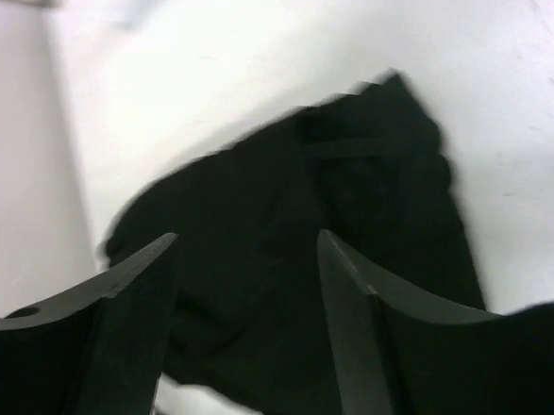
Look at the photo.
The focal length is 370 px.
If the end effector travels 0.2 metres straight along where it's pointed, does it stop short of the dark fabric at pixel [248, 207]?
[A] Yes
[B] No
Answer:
B
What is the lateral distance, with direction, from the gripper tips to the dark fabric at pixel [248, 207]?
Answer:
Left by 0.005 metres.
